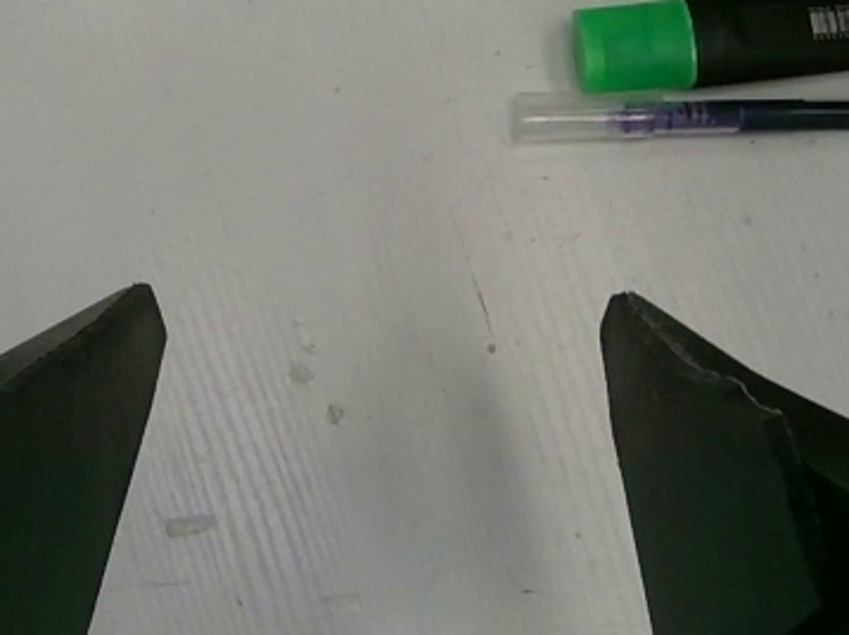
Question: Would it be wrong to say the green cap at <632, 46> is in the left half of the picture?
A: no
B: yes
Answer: B

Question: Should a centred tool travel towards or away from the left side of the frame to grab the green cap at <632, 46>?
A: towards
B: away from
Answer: B

